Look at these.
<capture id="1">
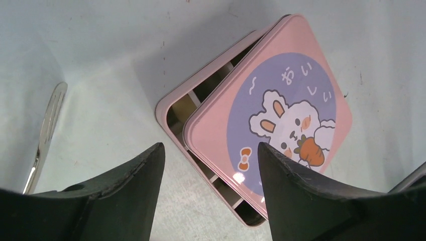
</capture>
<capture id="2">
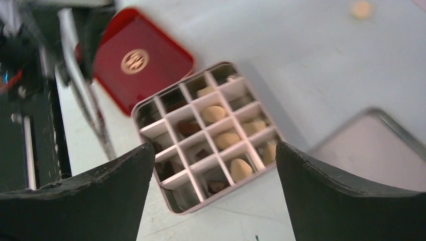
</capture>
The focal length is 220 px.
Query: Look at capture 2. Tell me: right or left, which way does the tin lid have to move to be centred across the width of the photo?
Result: Right
